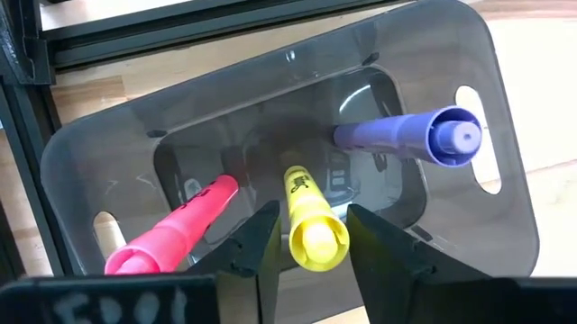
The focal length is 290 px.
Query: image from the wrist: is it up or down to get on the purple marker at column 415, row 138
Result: up
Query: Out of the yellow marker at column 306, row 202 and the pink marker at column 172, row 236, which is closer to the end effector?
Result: yellow marker
